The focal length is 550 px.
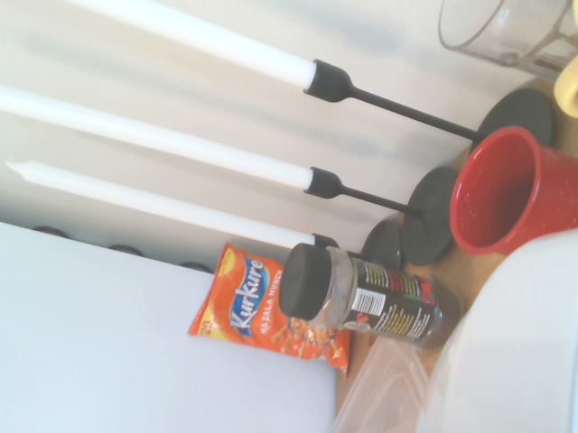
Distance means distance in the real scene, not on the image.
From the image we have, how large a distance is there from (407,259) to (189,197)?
0.29m

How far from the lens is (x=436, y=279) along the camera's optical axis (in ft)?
1.53

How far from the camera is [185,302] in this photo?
0.74m

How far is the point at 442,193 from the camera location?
0.54m

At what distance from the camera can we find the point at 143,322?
0.71 meters

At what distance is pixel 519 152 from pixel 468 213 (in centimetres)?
5.5

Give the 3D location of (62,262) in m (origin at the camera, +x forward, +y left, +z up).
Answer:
(0.730, 0.303, -0.066)

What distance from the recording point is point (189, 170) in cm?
66.7

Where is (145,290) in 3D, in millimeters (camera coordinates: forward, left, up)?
(736, 195, -105)

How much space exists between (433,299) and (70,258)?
0.50m

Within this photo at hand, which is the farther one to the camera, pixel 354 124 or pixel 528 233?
pixel 354 124

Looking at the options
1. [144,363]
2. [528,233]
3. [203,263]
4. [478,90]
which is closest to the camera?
[528,233]

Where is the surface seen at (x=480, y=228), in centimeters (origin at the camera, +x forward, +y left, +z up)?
(37.7, -13.0, -1.1)

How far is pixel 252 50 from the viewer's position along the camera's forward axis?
1.369ft

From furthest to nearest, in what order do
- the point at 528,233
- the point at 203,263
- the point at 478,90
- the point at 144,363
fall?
the point at 203,263 → the point at 144,363 → the point at 478,90 → the point at 528,233

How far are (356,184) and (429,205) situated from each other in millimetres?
107

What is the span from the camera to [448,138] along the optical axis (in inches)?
22.33

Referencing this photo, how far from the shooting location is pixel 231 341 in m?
0.71

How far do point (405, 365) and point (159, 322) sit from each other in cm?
33.5

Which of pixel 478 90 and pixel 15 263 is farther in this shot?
pixel 15 263

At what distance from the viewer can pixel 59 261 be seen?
73.1 cm

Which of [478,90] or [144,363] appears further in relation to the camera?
[144,363]

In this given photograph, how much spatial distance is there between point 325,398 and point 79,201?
43.3 cm
